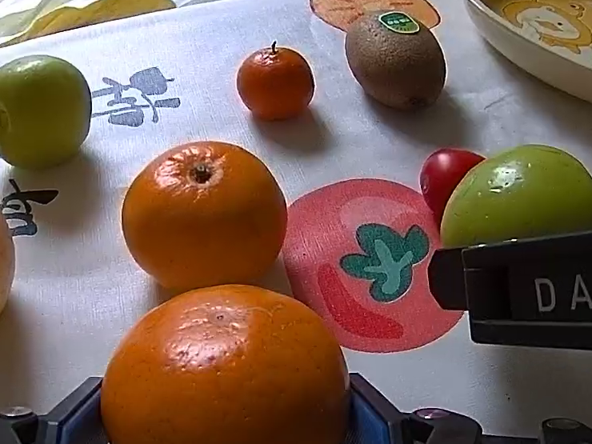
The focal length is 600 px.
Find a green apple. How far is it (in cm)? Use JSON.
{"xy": [37, 104], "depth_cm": 24.8}
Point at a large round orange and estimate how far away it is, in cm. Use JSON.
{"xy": [224, 393], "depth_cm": 11.4}
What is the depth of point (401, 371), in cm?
19.5
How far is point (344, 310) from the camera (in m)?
0.213
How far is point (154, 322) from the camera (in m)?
0.131
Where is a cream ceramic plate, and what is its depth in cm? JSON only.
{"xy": [588, 25], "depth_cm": 33.0}
